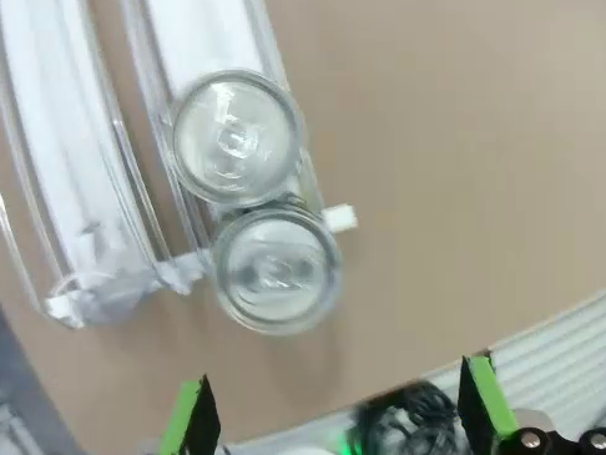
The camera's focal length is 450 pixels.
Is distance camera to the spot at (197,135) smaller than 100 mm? No.
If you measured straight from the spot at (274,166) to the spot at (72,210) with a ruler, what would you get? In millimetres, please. 200 mm.
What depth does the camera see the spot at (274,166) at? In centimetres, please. 17.9 cm.
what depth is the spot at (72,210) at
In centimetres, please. 30.2 cm.
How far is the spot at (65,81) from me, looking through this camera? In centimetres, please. 28.4 cm.
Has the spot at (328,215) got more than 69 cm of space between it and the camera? No.
